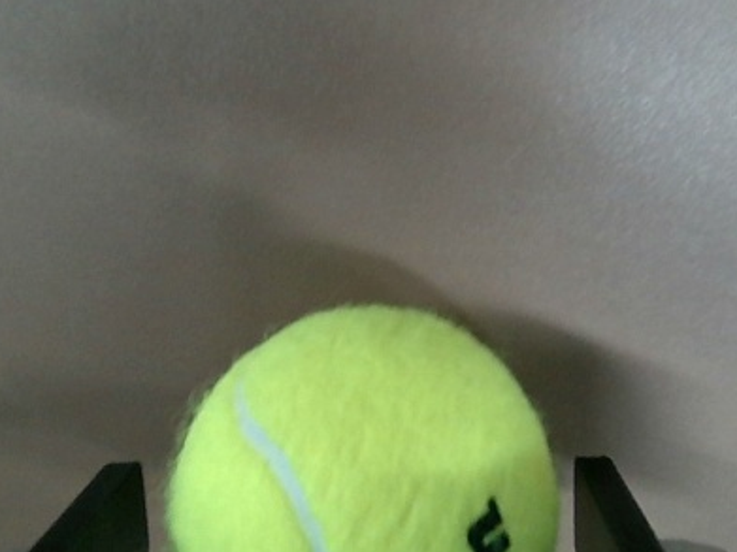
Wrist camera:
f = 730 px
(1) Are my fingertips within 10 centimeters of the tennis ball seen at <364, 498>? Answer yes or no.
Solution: yes
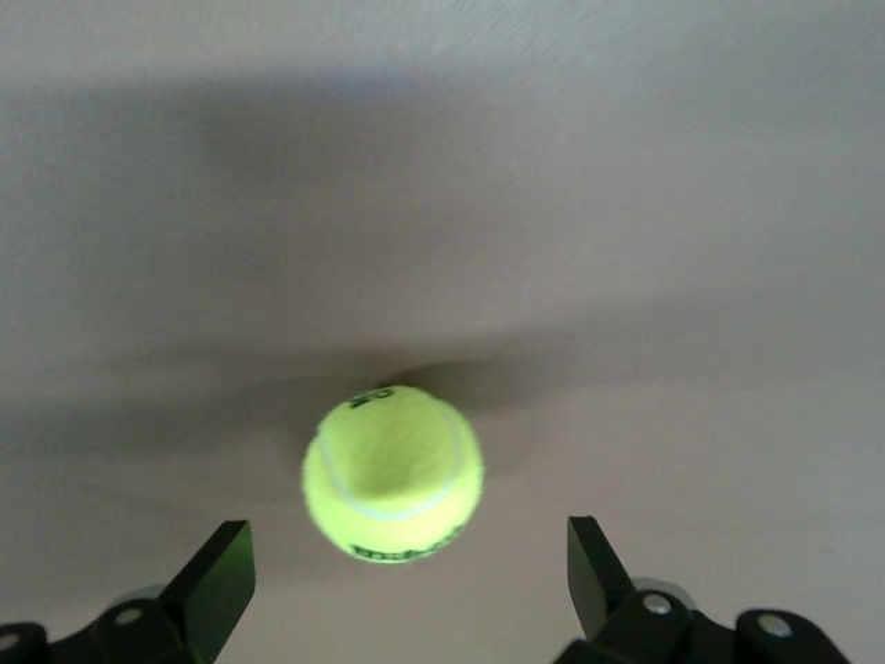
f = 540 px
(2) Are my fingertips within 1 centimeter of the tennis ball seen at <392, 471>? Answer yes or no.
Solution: no
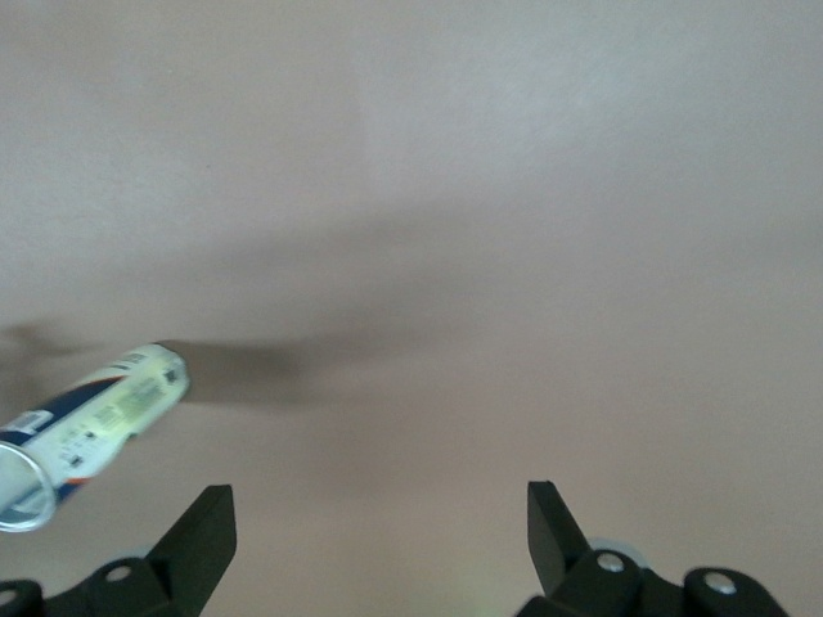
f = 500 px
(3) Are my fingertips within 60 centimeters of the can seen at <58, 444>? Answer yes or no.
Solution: yes
